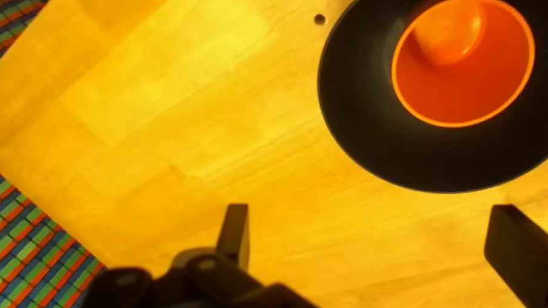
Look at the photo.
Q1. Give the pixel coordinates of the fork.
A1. Not in frame

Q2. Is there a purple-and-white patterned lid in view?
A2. No

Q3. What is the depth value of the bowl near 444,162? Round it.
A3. Approximately 0.36 m

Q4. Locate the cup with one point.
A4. 463,68

